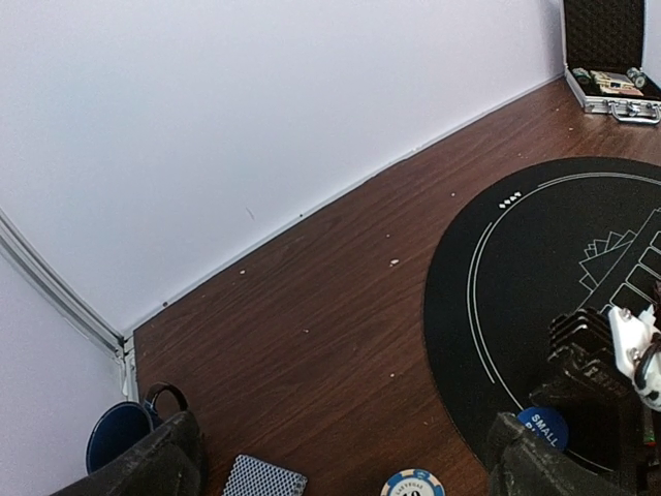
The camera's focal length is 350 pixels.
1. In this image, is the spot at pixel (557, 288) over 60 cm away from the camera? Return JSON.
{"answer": false}
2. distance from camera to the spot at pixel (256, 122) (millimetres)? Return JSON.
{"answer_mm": 444}
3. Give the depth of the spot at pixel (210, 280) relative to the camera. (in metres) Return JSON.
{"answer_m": 0.488}
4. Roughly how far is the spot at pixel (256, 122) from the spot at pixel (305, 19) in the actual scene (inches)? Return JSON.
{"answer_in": 6.3}
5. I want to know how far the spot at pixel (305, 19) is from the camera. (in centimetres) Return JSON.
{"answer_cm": 39.5}
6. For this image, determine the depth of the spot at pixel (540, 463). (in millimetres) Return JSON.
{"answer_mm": 63}
